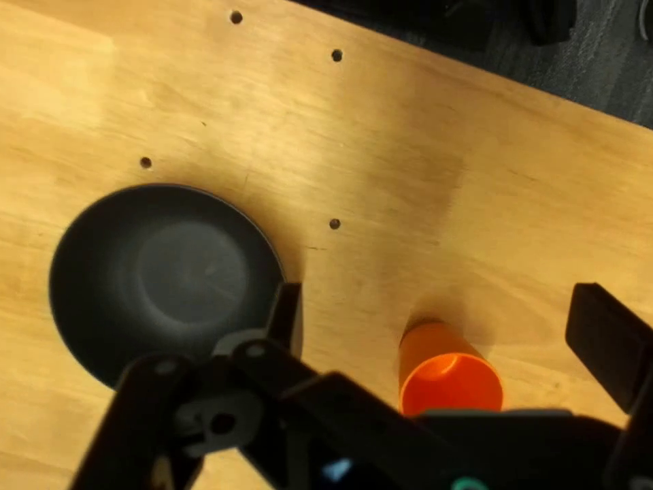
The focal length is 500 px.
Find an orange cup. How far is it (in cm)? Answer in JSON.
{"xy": [447, 378], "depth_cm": 42.5}
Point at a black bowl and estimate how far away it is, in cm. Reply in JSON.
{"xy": [166, 271], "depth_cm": 42.8}
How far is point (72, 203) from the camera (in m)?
0.42
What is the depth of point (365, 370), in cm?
45.8
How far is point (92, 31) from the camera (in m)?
0.39
